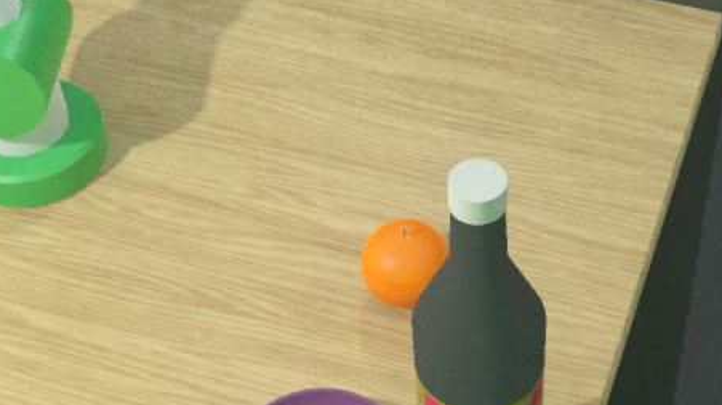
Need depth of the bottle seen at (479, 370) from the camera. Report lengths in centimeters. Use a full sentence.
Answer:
The bottle seen at (479, 370) has a depth from the camera of 78.2 cm.
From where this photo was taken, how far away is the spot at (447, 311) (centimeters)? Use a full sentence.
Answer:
The spot at (447, 311) appears at a camera distance of 77.6 cm.
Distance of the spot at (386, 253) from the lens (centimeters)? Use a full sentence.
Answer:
Along the camera's viewing axis, the spot at (386, 253) is 101.6 cm out.
